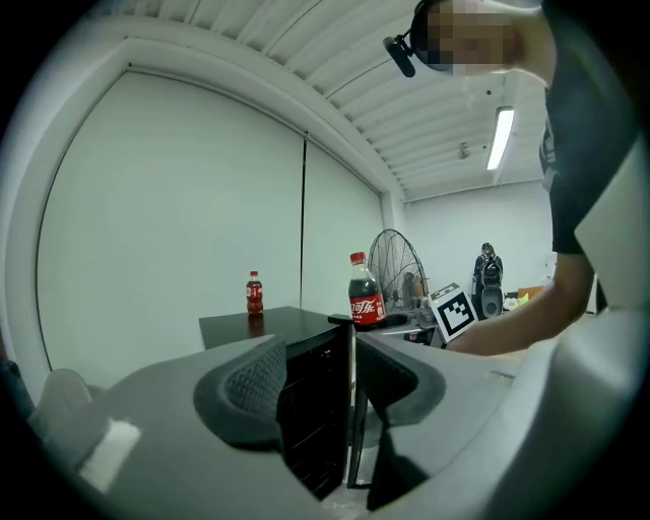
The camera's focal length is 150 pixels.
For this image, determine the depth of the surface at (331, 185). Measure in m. 1.53m.
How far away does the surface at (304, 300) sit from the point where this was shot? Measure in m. 1.19m.
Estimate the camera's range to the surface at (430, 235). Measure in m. 2.74m.
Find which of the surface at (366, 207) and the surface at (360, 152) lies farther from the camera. The surface at (366, 207).
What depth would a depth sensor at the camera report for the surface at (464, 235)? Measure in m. 2.32m.
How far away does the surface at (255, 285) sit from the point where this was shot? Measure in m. 0.52m.
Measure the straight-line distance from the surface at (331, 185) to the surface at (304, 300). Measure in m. 1.19m.
